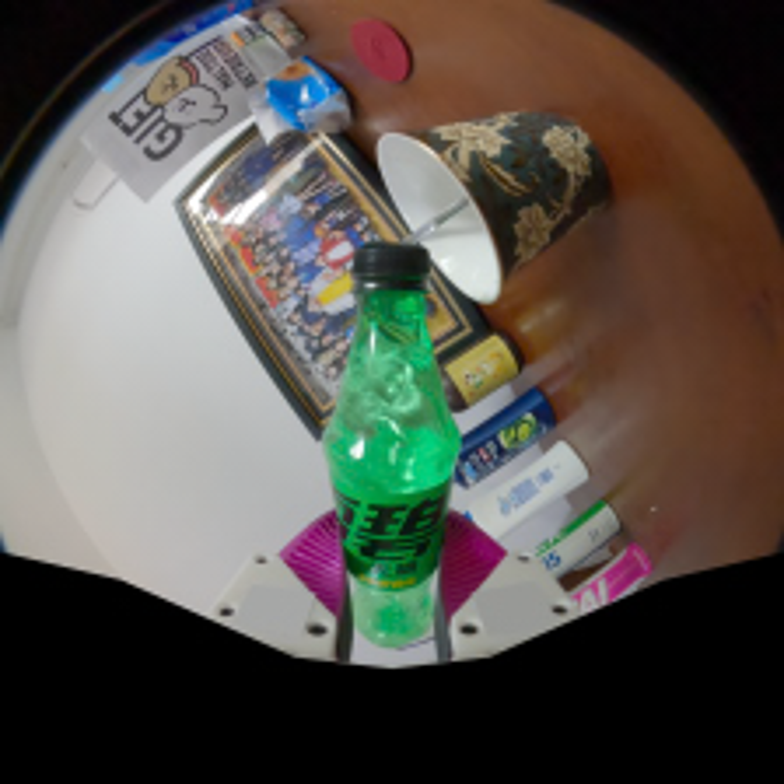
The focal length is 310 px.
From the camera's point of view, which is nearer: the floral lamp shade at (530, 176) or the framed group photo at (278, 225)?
The floral lamp shade.

